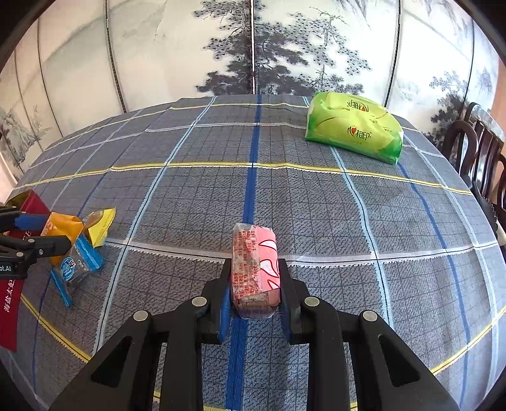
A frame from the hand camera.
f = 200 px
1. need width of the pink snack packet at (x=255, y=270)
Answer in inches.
approx. 0.9 in
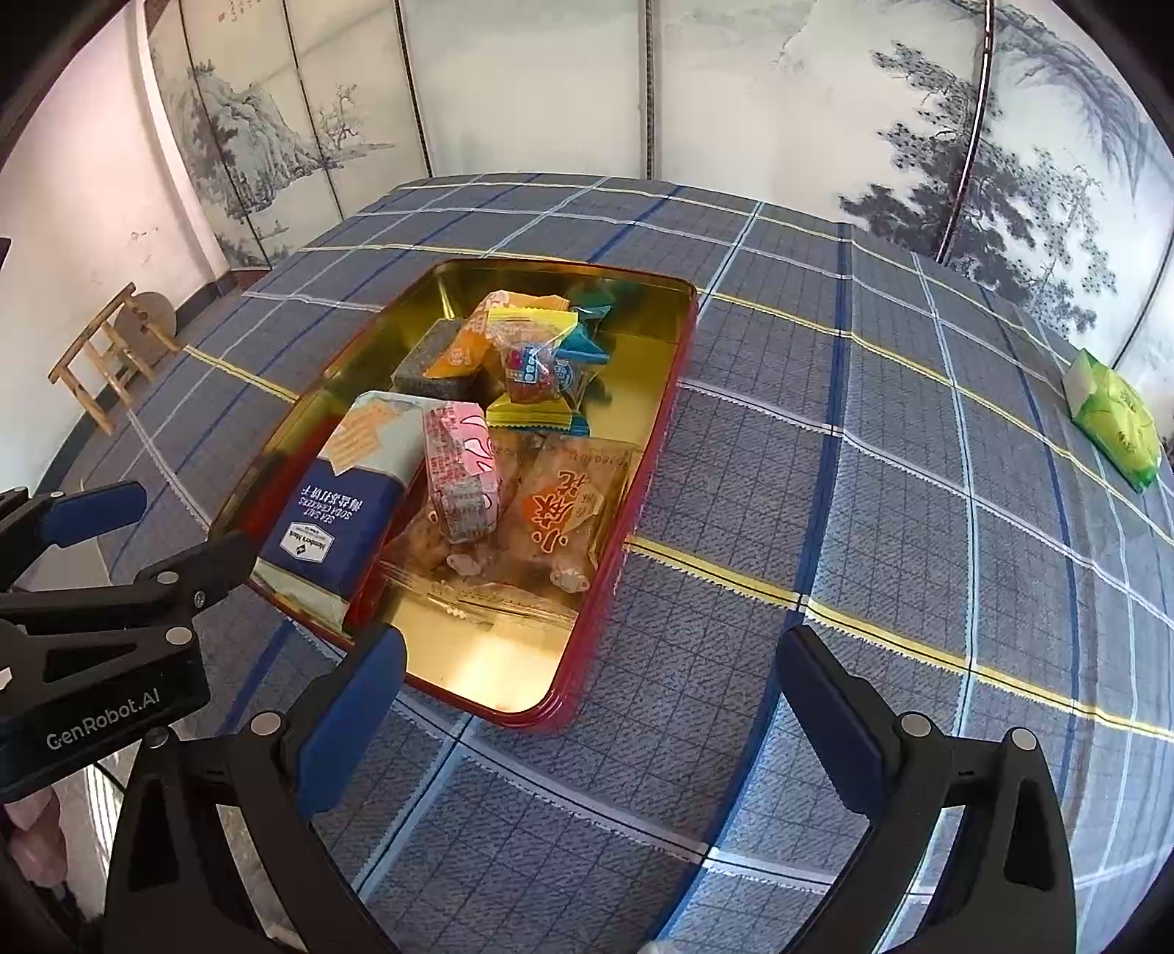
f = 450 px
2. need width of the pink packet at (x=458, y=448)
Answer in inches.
approx. 1.0 in
